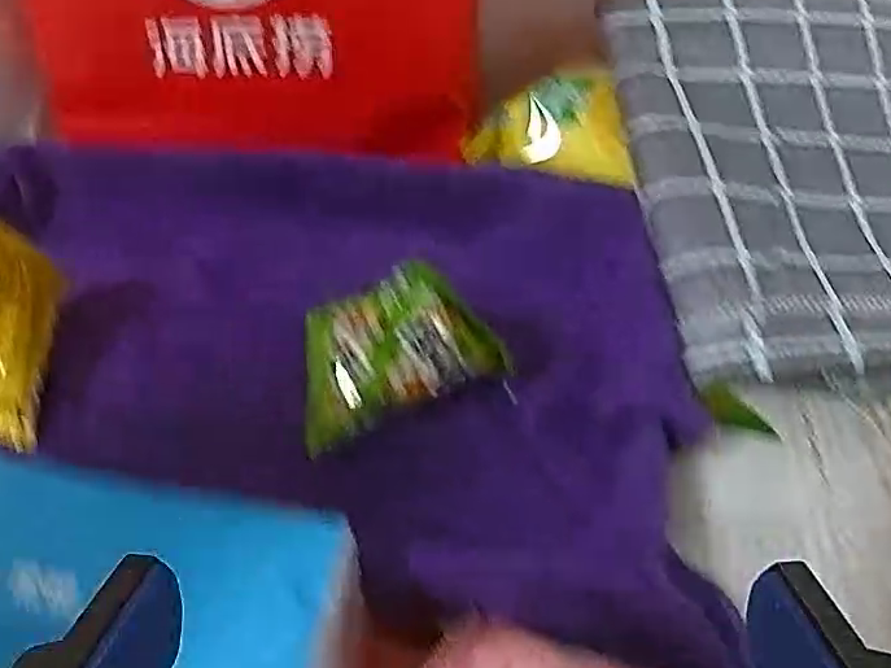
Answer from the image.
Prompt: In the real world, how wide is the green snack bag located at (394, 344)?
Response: The width across the green snack bag located at (394, 344) works out to 4.5 cm.

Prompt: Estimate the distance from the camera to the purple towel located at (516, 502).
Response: From the lens, the purple towel located at (516, 502) is about 27.8 cm away.

